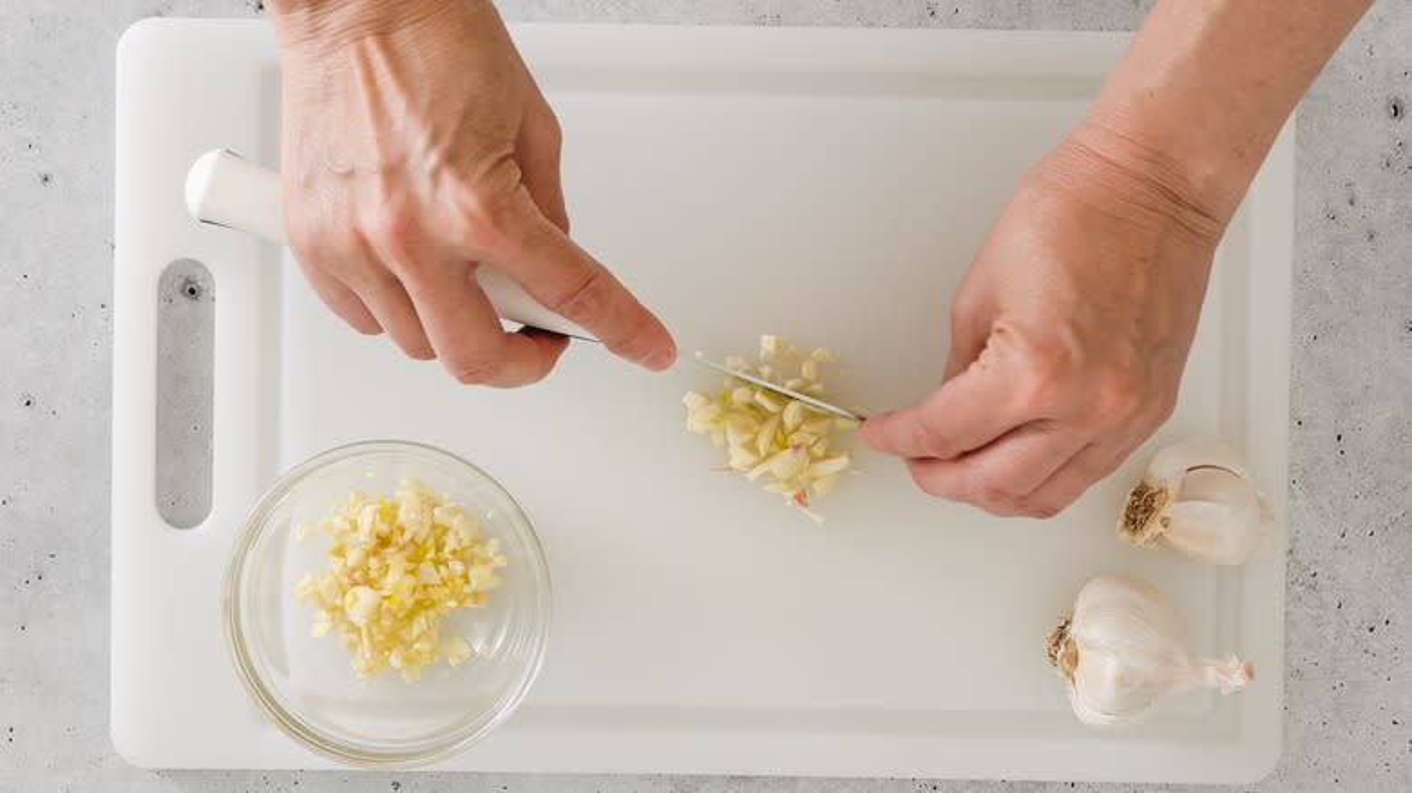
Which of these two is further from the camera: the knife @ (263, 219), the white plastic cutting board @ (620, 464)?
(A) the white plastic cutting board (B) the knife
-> (A)
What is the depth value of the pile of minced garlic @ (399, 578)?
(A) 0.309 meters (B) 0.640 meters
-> (B)
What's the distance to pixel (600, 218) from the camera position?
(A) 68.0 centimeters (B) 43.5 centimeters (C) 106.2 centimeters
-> (A)
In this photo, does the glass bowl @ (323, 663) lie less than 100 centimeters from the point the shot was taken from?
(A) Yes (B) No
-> (A)
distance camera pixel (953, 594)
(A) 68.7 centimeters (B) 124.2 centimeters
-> (A)
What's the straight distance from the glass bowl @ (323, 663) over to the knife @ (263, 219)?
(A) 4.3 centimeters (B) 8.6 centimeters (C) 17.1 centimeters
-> (C)
